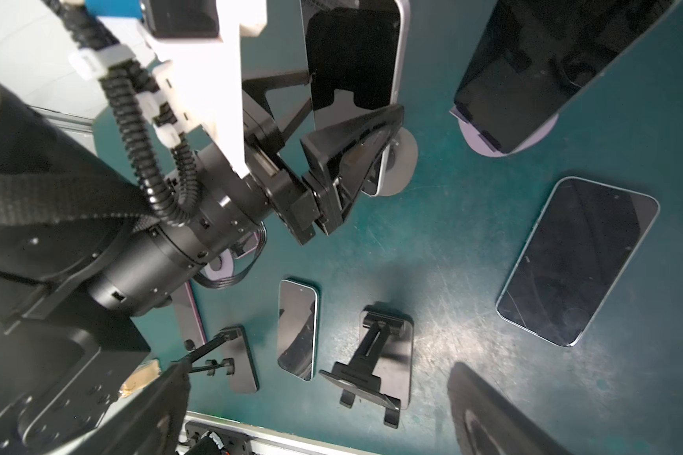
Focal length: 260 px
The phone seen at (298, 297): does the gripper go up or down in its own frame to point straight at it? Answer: Move the gripper down.
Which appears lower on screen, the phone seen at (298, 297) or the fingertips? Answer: The fingertips are lower in the picture.
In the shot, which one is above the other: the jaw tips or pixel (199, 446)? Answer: The jaw tips appear above pixel (199, 446) in the shot.
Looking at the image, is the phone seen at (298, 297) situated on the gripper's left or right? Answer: My answer: left.
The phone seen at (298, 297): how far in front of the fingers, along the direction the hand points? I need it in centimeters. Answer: It's 27.1 cm.
